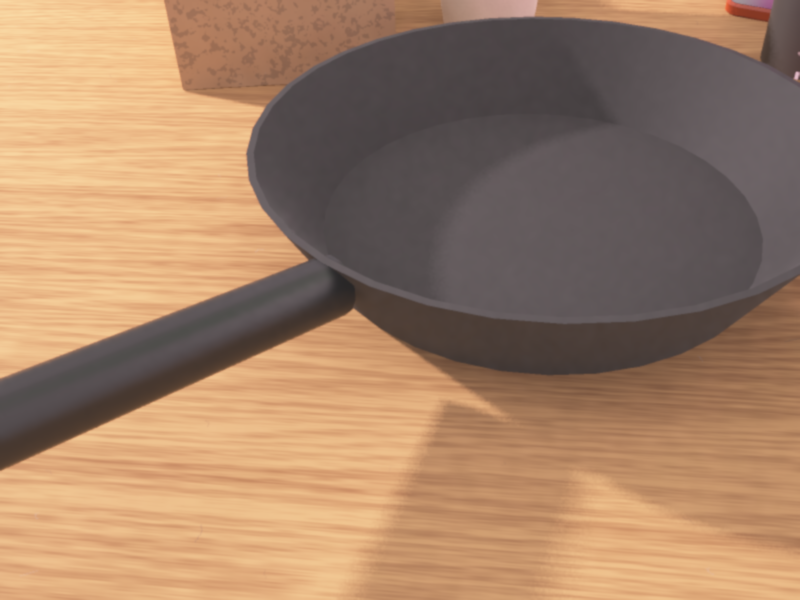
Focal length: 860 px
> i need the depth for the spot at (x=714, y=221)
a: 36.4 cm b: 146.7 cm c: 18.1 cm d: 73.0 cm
a
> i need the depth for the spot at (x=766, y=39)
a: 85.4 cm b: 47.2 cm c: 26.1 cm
b
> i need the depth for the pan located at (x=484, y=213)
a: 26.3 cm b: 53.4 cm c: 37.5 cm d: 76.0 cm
c
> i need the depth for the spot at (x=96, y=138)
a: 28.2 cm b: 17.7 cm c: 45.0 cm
c
